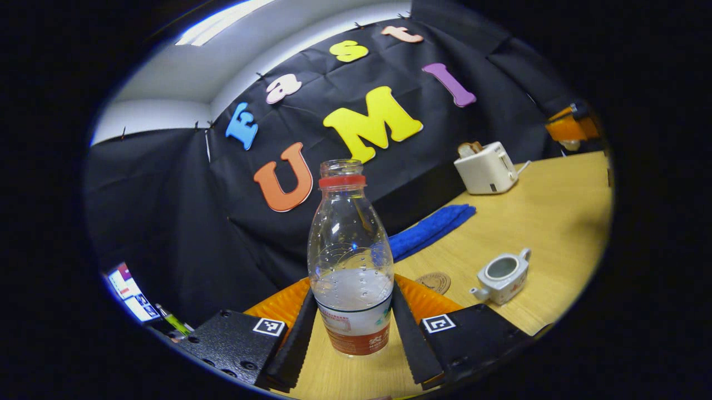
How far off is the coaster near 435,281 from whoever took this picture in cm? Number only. 25.8
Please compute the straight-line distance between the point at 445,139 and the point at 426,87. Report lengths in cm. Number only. 28.9
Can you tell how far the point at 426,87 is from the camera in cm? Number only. 56.4
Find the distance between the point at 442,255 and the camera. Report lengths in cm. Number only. 33.1
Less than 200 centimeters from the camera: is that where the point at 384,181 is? Yep.
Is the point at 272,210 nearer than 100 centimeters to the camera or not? Yep.
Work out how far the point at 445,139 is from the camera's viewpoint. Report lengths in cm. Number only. 59.3
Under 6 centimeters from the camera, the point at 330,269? Nope.
